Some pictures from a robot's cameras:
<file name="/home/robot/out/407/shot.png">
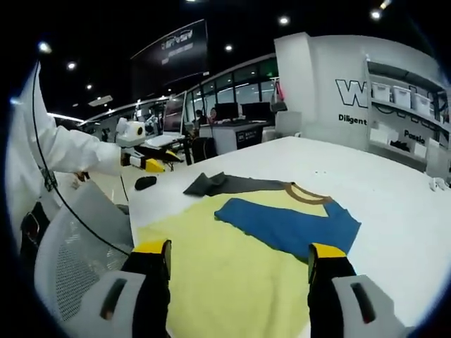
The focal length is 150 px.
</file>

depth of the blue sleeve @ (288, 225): 27.2 cm
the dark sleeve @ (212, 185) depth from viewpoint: 44.4 cm
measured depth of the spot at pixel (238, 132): 226.2 cm
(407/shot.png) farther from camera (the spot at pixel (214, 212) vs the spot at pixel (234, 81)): the spot at pixel (234, 81)
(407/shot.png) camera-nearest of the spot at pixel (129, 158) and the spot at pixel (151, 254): the spot at pixel (151, 254)
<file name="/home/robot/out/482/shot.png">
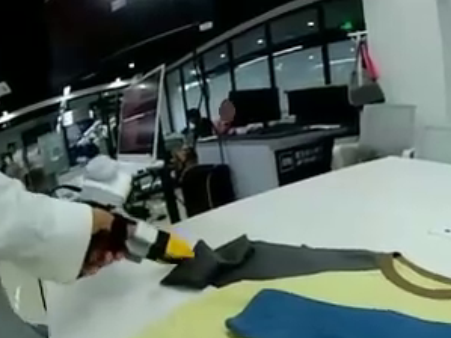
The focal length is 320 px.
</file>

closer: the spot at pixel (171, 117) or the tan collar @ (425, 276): the tan collar @ (425, 276)
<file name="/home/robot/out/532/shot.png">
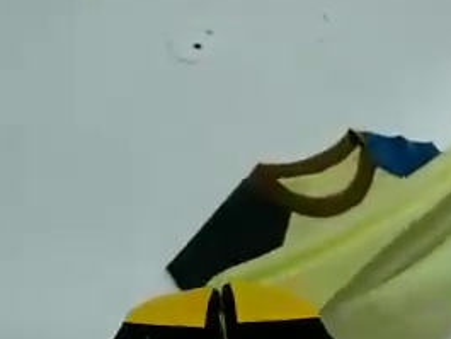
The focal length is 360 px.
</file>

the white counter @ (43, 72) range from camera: 32.4 cm
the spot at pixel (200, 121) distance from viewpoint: 33.4 cm
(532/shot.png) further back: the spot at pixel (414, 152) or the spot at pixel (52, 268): the spot at pixel (414, 152)
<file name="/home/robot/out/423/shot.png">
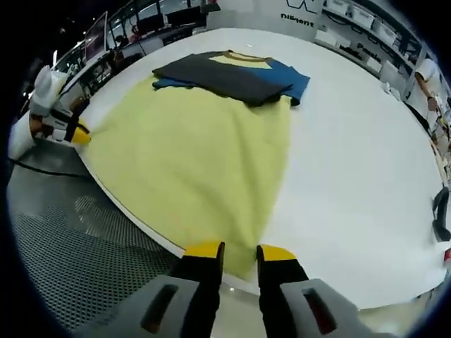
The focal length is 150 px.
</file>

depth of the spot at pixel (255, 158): 14.8 cm
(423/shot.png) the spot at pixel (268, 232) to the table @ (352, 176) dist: 13.2 cm
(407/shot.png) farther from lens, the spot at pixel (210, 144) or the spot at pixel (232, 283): the spot at pixel (210, 144)
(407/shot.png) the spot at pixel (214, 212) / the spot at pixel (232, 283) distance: 17.9 cm
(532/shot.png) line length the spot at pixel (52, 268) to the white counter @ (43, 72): 20.3 cm
